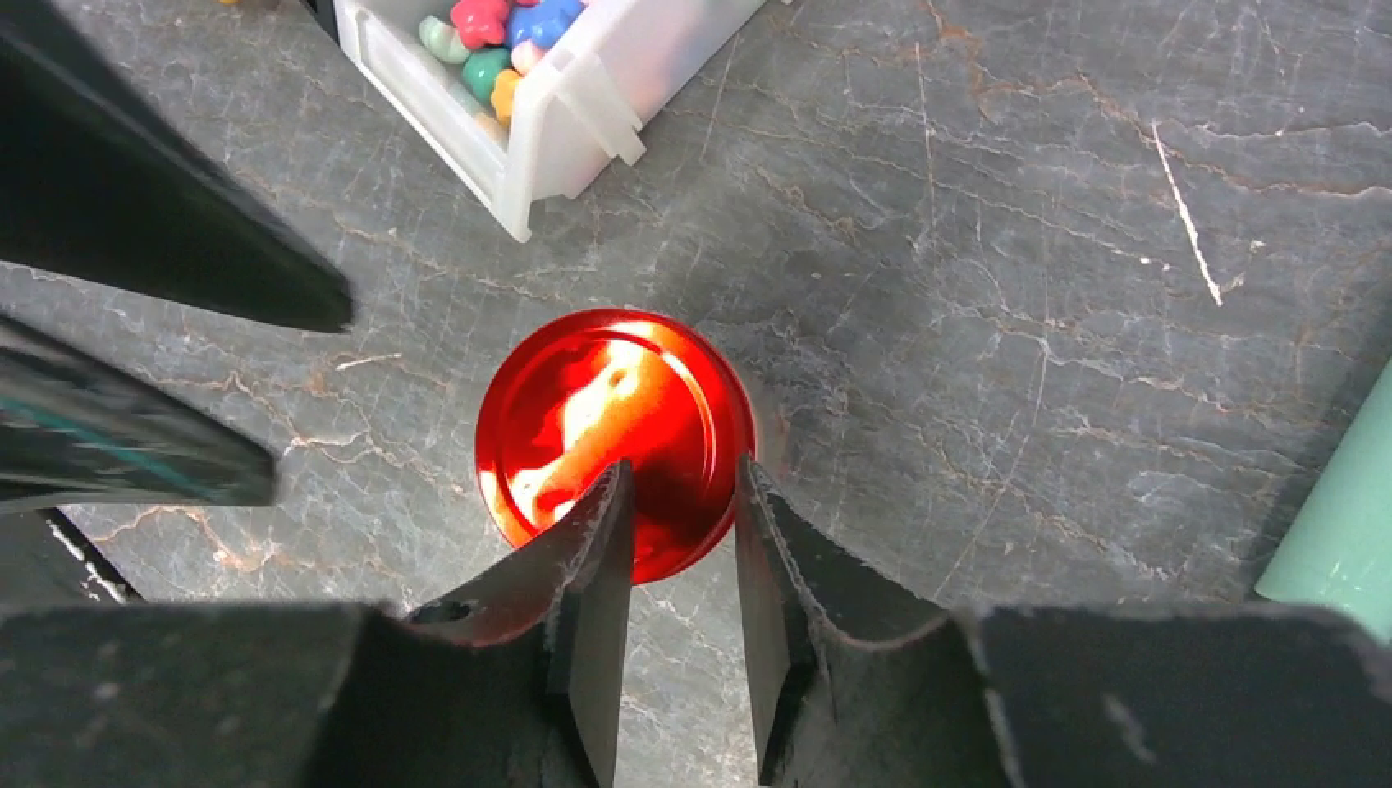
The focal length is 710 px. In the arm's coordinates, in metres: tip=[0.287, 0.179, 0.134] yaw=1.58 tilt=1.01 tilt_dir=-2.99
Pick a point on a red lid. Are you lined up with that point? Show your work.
Red lid: pixel (611, 389)
Spot straight below the gripper: (686, 475)
Error right in the picture ~ -0.017 m
Error up in the picture ~ 0.019 m
Picture right, in the arm's axes = (cos(yaw), sin(yaw)) = (cos(1.58), sin(1.58)) = (-0.009, 1.000)
Picture up, in the arm's axes = (-sin(yaw), cos(yaw)) = (-1.000, -0.009)
Move = error right * picture right + error up * picture up = -0.017 * (-0.009, 1.000) + 0.019 * (-1.000, -0.009) = (-0.019, -0.017) m
New position = tip + move = (0.287, 0.179) + (-0.019, -0.017) = (0.268, 0.162) m
Distance to move = sqrt((-0.019)**2 + (-0.017)**2) = 0.025 m
Lined up (within 0.02 m)? 0.025 >= 0.02, so no
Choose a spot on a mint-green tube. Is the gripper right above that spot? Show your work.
Mint-green tube: pixel (1332, 565)
Spot straight below the gripper: (686, 475)
Error right in the picture ~ 0.173 m
Error up in the picture ~ -0.027 m
Picture right, in the arm's axes = (cos(yaw), sin(yaw)) = (cos(1.58), sin(1.58)) = (-0.009, 1.000)
Picture up, in the arm's axes = (-sin(yaw), cos(yaw)) = (-1.000, -0.009)
Move = error right * picture right + error up * picture up = 0.173 * (-0.009, 1.000) + (-0.027) * (-1.000, -0.009) = (0.025, 0.173) m
New position = tip + move = (0.287, 0.179) + (0.025, 0.173) = (0.312, 0.352) m
Distance to move = sqrt(0.025**2 + 0.173**2) = 0.175 m
Lined up (within 0.02 m)? 0.175 >= 0.02, so no
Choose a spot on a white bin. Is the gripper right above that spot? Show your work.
White bin: pixel (636, 48)
Spot straight below the gripper: (686, 475)
Error right in the picture ~ -0.034 m
Error up in the picture ~ 0.143 m
Picture right, in the arm's axes = (cos(yaw), sin(yaw)) = (cos(1.58), sin(1.58)) = (-0.009, 1.000)
Picture up, in the arm's axes = (-sin(yaw), cos(yaw)) = (-1.000, -0.009)
Move = error right * picture right + error up * picture up = -0.034 * (-0.009, 1.000) + 0.143 * (-1.000, -0.009) = (-0.143, -0.035) m
New position = tip + move = (0.287, 0.179) + (-0.143, -0.035) = (0.144, 0.144) m
Distance to move = sqrt((-0.143)**2 + (-0.035)**2) = 0.147 m
Lined up (within 0.02 m)? 0.147 >= 0.02, so no
